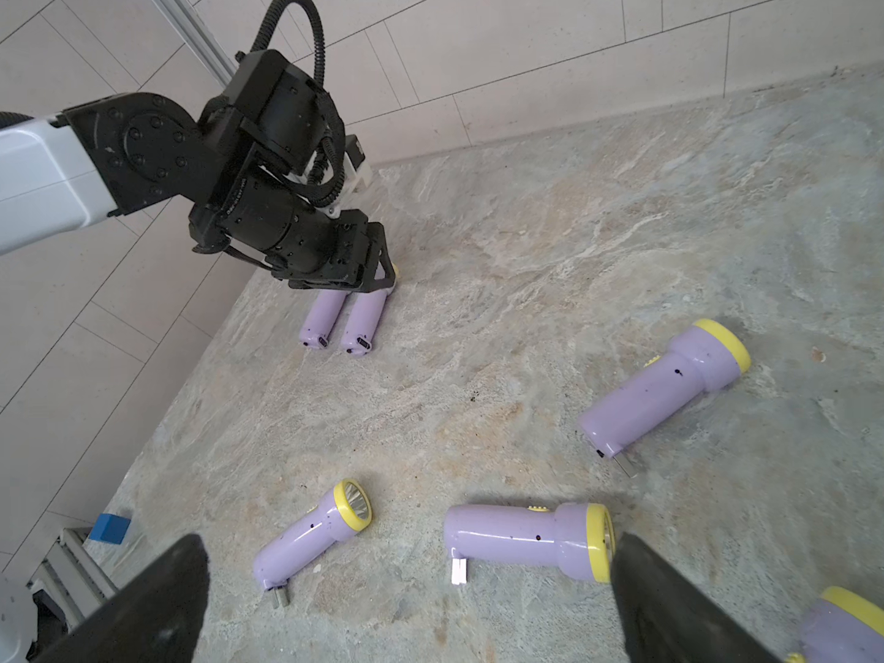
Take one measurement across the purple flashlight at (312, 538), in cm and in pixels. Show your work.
Real size ~ 13.2 cm
Edge pixels: (261, 588), (363, 491)
Size in the image = sqrt((363 - 261)**2 + (588 - 491)**2) = 141 px
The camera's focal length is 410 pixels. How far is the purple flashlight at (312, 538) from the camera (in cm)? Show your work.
Distance from the camera = focal length * real size / size in the image = 410 * 13.2 / 141 = 38.4 cm
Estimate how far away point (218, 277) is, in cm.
80.7
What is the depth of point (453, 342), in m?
0.472
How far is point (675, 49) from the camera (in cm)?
46.8
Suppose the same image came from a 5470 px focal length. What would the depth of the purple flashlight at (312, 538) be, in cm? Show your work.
Distance from the camera = focal length * real size / size in the image = 5470 * 13.2 / 141 = 512.1 cm
